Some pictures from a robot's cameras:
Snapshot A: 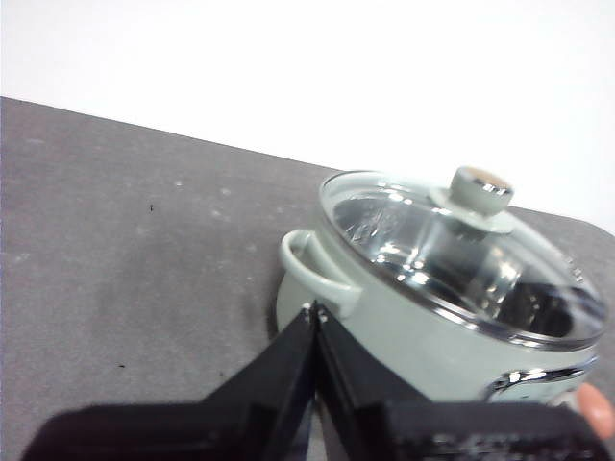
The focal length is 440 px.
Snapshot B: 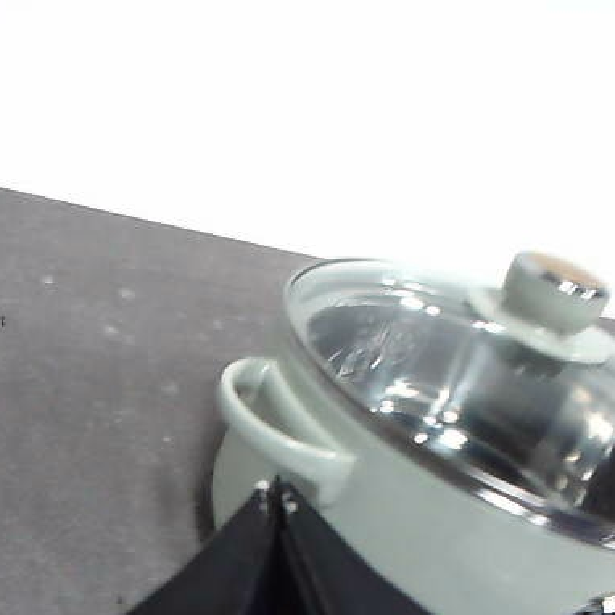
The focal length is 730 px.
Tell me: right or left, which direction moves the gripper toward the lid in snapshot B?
right

